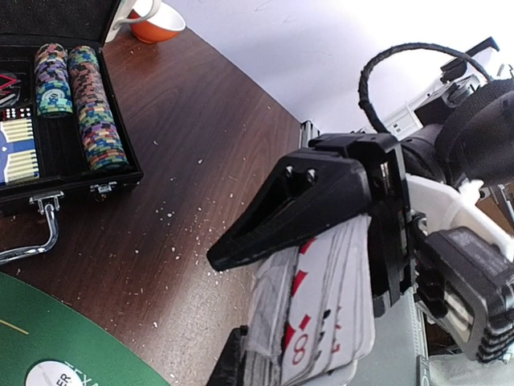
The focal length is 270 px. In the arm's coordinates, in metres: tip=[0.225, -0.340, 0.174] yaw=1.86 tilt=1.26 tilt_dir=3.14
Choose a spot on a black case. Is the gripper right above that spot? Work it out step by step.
Black case: at (81, 182)
Going straight down, the gripper lands at: (141, 357)
Gap right in the picture: about -0.100 m
Gap up in the picture: about 0.117 m
Picture right, in the arm's axes = (cos(yaw), sin(yaw)) = (cos(1.86), sin(1.86)) = (-0.285, 0.958)
Picture up, in the arm's axes = (-sin(yaw), cos(yaw)) = (-0.958, -0.285)
Move = gap right * picture right + gap up * picture up = -0.100 * (-0.285, 0.958) + 0.117 * (-0.958, -0.285) = (-0.084, -0.129) m
Target = tip + move = (0.225, -0.340) + (-0.084, -0.129) = (0.141, -0.469) m
Distance to move = sqrt((-0.084)^2 + (-0.129)^2) = 0.154 m
Lined up (within 0.02 m)? 0.154 >= 0.02, so no
